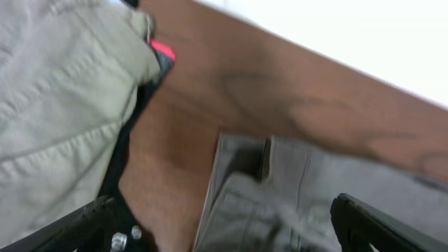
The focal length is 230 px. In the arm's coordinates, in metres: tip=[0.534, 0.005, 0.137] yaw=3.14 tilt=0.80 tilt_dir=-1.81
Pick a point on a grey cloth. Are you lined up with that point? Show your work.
Grey cloth: at (267, 214)
Going straight down, the gripper lands at: (191, 202)
Gap right in the picture ≈ 0.077 m
Gap up in the picture ≈ -0.012 m
Picture right, in the arm's axes = (cos(yaw), sin(yaw)) = (cos(3.14), sin(3.14)) = (-1.000, 0.002)
Picture up, in the arm's axes = (-sin(yaw), cos(yaw)) = (-0.002, -1.000)
Move = gap right × picture right + gap up × picture up = 0.077 × (-1.000, 0.002) + (-0.012) × (-0.002, -1.000) = (-0.077, 0.012) m
Target = tip + move = (0.534, 0.005) + (-0.077, 0.012) = (0.457, 0.017) m
Length of the move = √((-0.077)² + 0.012²) = 0.078 m
Lined up (within 0.02 m)? 0.078 ≥ 0.02, so no
